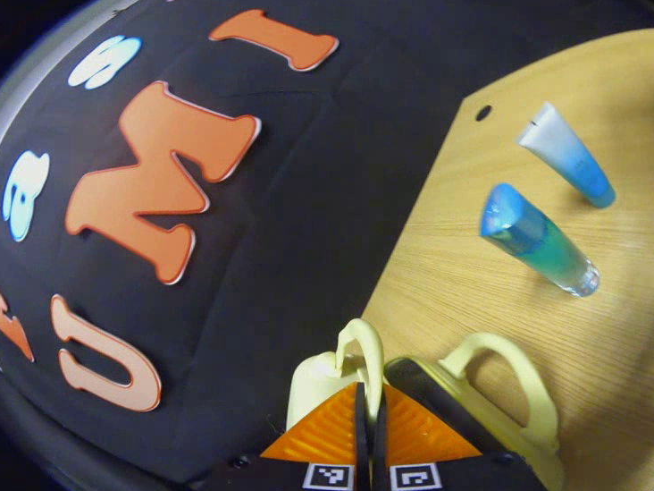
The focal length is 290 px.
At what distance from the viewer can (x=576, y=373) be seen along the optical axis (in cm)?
15.9

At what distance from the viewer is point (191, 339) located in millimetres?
539

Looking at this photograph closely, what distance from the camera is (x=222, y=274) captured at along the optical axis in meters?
0.544

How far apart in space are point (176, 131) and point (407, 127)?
1.696ft

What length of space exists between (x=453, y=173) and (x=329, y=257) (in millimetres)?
341

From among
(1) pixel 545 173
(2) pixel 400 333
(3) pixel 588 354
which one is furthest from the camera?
(2) pixel 400 333

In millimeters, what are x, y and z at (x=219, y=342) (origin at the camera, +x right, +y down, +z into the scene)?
(-240, 232, 557)

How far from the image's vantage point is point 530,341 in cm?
23.4

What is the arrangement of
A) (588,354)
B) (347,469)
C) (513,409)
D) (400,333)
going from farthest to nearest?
1. (400,333)
2. (513,409)
3. (588,354)
4. (347,469)

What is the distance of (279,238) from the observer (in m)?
0.575

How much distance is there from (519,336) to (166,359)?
66.8 cm

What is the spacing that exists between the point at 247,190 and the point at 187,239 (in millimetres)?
161

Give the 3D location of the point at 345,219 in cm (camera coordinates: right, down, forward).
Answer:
(3.9, -6.4, 61.4)

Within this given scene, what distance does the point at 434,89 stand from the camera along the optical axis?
0.595 m

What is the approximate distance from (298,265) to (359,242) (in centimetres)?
14.7

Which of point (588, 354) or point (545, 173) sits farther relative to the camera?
point (545, 173)

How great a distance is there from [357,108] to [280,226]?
0.342 meters

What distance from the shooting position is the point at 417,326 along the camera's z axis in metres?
0.448

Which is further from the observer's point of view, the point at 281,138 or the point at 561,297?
the point at 281,138

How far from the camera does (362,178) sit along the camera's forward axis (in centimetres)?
61.2

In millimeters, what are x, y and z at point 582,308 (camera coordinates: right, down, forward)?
(246, 66, 188)

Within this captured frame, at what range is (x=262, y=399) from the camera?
0.607 meters
